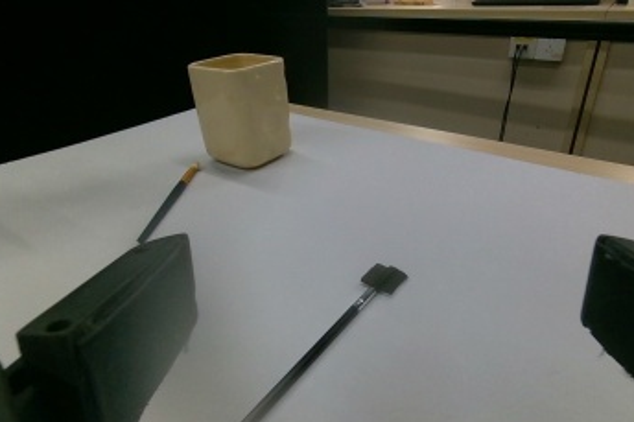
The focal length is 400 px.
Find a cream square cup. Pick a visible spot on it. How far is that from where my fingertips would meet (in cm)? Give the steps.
Where the fingertips would meet: at (382, 243), depth: about 11.2 cm
Cream square cup: at (236, 80), depth: about 39.8 cm
Ahead = object depth - fingertip depth = 39.8 - 11.2 = 28.6 cm
Right of the fingertips: about -12.3 cm
Down from the fingertips: about -14.6 cm
Straight-line distance = sqrt(ahead^2 + right^2 + down^2) = sqrt(28.6^2 + (-12.3)^2 + (-14.6)^2) = 34.4 cm
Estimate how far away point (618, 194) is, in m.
0.374
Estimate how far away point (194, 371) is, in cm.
22.3
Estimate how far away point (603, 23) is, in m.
0.917
